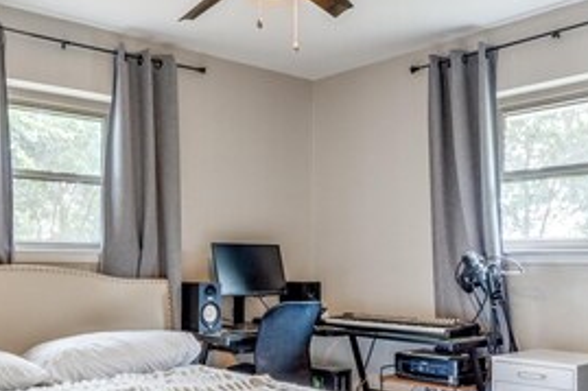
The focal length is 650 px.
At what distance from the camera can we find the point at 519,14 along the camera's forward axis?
13.4 ft

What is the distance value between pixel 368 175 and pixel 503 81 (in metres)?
1.02

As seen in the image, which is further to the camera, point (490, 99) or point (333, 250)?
point (333, 250)

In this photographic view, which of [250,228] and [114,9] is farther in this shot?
[250,228]

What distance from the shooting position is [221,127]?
175 inches

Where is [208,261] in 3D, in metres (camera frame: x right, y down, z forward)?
(-0.58, 0.44, 4.27)

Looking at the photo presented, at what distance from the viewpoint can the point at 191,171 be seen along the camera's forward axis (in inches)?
167

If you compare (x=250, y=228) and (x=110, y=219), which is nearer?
(x=110, y=219)

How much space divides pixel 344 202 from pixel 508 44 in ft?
4.66

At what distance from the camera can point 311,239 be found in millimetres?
5037

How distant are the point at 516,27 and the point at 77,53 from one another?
2514mm

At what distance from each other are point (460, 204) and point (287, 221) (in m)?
1.27

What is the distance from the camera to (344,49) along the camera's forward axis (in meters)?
4.49

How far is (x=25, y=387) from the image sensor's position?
255 centimetres

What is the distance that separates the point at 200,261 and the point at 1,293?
1.46m

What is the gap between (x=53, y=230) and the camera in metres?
3.54

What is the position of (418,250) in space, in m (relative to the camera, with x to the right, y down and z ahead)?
(0.77, 0.37, 4.43)

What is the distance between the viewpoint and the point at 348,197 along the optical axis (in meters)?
4.85

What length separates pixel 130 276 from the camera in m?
3.66

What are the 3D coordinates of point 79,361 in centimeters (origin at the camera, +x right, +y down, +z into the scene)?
(-98, 76, 281)

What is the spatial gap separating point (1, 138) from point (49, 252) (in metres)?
0.68
